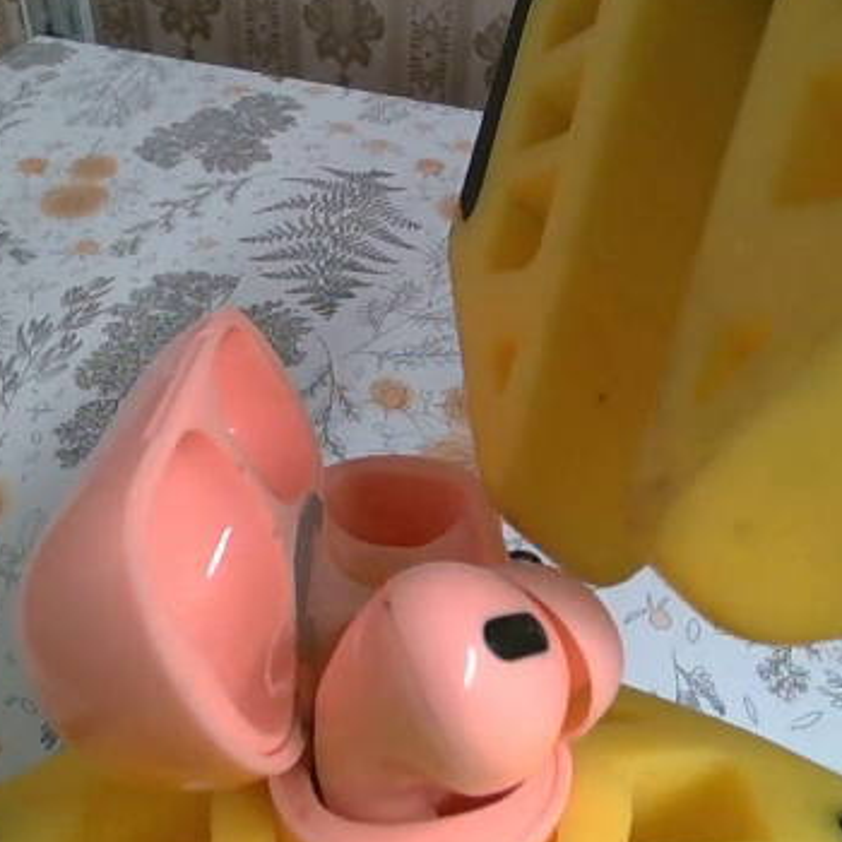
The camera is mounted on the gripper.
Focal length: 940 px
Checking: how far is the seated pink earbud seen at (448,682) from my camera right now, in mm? 54
